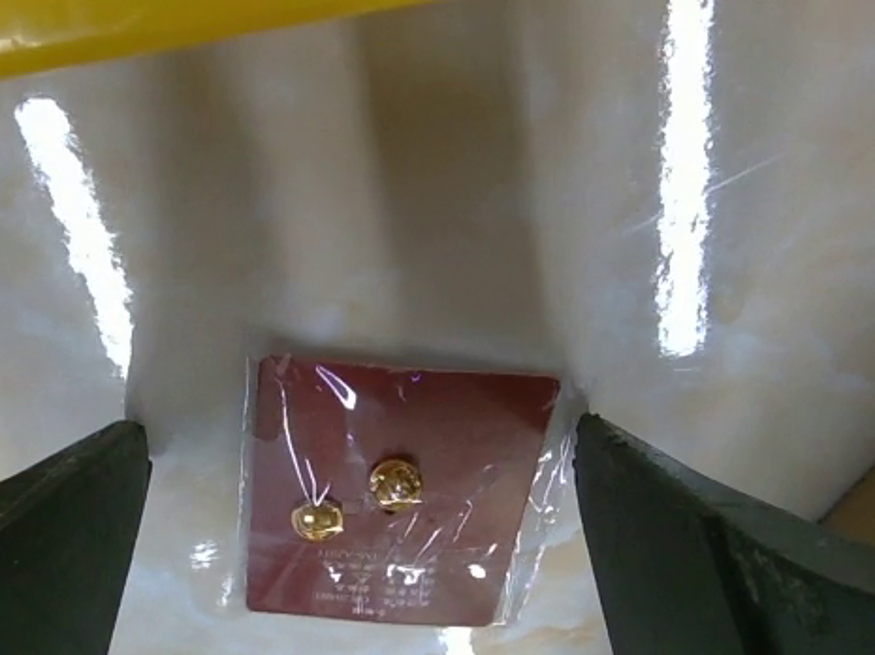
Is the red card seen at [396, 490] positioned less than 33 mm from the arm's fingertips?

yep

